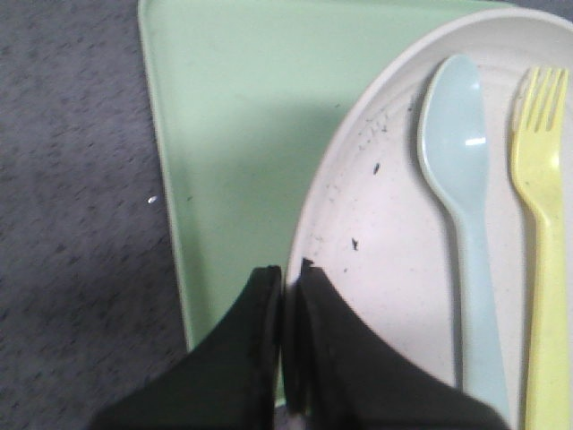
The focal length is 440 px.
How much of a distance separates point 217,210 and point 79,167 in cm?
7.9

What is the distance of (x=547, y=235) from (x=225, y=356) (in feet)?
0.53

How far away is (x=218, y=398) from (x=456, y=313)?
13.3 cm

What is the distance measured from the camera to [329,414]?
0.07 m

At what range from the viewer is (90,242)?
9.21 inches

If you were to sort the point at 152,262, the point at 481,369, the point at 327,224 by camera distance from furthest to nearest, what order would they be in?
the point at 152,262 > the point at 481,369 > the point at 327,224

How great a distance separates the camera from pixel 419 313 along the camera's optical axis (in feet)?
0.53

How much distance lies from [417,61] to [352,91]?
0.19 metres

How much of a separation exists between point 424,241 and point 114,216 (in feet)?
0.55

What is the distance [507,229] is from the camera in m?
0.19

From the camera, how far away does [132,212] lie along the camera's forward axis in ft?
0.81

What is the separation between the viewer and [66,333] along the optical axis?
21.7cm

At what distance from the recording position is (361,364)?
7.3 cm

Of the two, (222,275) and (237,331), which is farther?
(222,275)

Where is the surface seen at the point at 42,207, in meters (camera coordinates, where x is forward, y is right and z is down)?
(0.231, -0.127, 0.006)

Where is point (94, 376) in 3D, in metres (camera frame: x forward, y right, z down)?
(0.215, -0.094, 0.088)

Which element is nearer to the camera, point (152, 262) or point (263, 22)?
point (152, 262)

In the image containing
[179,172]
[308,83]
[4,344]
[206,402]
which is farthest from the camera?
[308,83]

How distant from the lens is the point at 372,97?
13.4 cm

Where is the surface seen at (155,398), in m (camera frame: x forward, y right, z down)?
(0.062, -0.018, 0.028)

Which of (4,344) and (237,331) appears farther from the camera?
(4,344)

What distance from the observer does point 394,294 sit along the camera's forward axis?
155 millimetres

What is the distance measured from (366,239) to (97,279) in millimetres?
151
